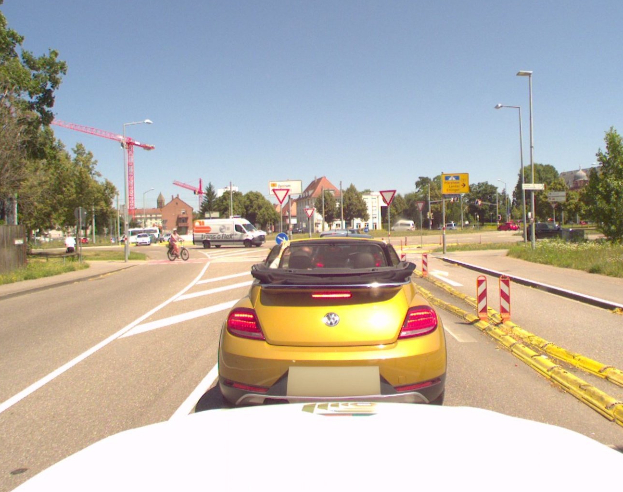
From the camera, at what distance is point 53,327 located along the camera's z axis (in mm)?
8378

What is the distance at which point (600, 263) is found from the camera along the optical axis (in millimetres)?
12638

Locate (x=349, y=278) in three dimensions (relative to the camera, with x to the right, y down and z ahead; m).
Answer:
(0.33, 0.25, 3.78)

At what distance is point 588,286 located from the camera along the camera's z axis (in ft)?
33.4

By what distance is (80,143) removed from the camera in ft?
123

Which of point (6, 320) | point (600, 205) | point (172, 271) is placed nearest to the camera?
point (6, 320)

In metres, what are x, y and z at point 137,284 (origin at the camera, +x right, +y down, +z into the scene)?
(-5.49, 1.20, 15.26)

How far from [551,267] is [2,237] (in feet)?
63.0

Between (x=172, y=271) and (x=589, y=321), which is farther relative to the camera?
(x=172, y=271)

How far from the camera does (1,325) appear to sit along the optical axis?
8913 millimetres

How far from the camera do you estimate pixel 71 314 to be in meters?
9.76

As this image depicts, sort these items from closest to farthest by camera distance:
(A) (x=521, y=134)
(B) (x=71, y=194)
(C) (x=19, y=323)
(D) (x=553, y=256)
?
(C) (x=19, y=323) < (D) (x=553, y=256) < (A) (x=521, y=134) < (B) (x=71, y=194)

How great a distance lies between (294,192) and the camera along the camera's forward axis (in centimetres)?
2569

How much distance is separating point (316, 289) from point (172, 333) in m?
4.38

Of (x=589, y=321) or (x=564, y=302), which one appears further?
(x=564, y=302)

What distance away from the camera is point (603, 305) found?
8483 millimetres

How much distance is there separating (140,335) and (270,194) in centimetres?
1874

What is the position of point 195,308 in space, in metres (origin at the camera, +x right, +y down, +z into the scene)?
(-2.31, 1.22, 9.64)

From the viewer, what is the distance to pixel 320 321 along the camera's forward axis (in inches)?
138

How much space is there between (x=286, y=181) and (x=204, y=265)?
6463 millimetres

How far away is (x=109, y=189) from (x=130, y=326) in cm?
3228

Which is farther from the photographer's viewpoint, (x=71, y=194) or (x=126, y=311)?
(x=71, y=194)

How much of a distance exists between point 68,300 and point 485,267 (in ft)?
42.0
